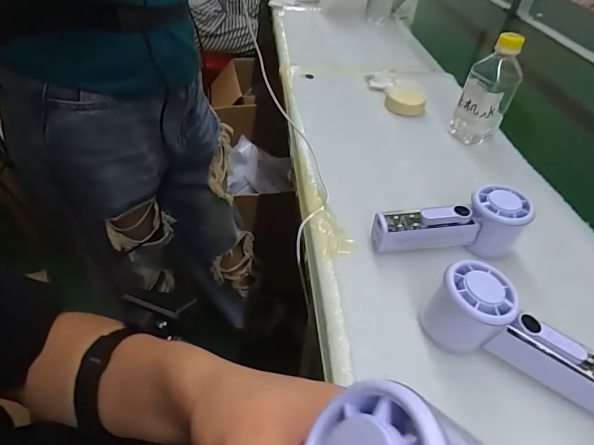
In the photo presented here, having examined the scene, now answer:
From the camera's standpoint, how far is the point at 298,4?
1.011 metres

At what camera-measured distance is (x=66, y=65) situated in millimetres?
423

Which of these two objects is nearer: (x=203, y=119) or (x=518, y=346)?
(x=518, y=346)

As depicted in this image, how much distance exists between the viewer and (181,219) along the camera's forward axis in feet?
2.454

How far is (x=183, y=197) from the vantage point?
711mm

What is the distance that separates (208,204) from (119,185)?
233mm

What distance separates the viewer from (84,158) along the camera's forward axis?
1.554ft

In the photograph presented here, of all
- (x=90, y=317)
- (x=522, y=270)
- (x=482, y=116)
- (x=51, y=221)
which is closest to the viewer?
(x=90, y=317)

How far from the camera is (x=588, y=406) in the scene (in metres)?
0.284

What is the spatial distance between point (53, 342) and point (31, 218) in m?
0.387

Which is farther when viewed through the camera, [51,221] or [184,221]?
[184,221]

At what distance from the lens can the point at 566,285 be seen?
15.75 inches

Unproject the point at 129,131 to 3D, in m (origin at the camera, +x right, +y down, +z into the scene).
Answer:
(-0.215, -0.117, 0.489)

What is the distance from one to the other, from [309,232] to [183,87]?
0.916 feet

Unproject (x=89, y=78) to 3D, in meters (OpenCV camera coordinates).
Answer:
(-0.236, -0.164, 0.434)

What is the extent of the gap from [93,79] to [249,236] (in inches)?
20.45

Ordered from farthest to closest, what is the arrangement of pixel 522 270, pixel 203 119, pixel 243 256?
pixel 243 256, pixel 203 119, pixel 522 270

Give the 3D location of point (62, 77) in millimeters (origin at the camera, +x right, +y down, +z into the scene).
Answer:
(-262, -163, 427)

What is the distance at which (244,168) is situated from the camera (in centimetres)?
109.8

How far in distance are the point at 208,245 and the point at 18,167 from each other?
1.222ft

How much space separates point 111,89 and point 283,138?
111.0cm

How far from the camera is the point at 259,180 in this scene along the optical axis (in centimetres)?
109.0

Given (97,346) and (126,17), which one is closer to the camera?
(97,346)
